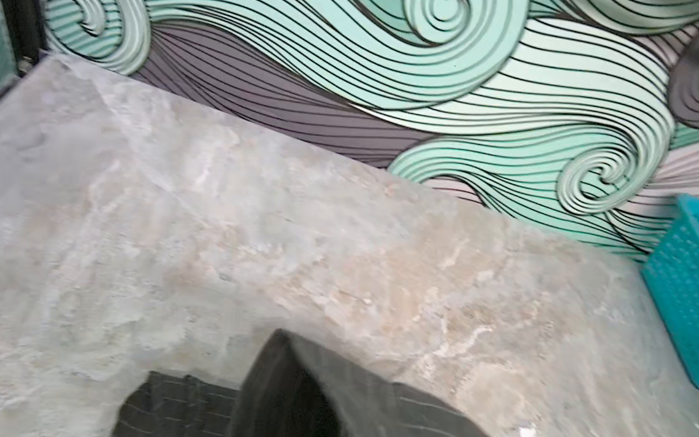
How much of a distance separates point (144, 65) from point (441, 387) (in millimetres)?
488

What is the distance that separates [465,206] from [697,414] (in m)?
0.36

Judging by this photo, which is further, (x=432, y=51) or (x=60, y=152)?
(x=432, y=51)

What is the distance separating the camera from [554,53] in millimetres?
524

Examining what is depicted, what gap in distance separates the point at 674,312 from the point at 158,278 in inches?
24.81

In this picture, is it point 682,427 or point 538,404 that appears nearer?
point 538,404

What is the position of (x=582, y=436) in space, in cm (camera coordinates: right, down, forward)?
(23.0, 20.2, 40.3)

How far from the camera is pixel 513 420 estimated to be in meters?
0.39

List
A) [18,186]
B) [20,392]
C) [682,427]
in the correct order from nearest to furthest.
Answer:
1. [20,392]
2. [18,186]
3. [682,427]

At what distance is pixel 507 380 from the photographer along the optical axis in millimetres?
418

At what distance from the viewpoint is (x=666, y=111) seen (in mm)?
556

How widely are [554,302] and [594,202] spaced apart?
0.18 m

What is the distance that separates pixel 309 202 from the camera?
19.41 inches

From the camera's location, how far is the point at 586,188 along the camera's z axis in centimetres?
62.1

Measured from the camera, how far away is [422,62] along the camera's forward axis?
0.54 meters

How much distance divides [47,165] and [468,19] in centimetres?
44.9

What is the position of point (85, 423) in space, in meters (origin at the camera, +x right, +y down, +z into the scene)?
(-0.177, 0.129, 0.265)

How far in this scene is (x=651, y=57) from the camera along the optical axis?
0.52 metres

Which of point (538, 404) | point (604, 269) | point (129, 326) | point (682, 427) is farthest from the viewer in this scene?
point (604, 269)

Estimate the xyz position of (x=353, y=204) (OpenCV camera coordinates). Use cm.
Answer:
(0.4, -1.1, 51.7)

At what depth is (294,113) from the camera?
0.57 meters

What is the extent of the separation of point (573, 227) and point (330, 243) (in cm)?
40.0

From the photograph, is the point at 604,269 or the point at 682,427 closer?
the point at 682,427
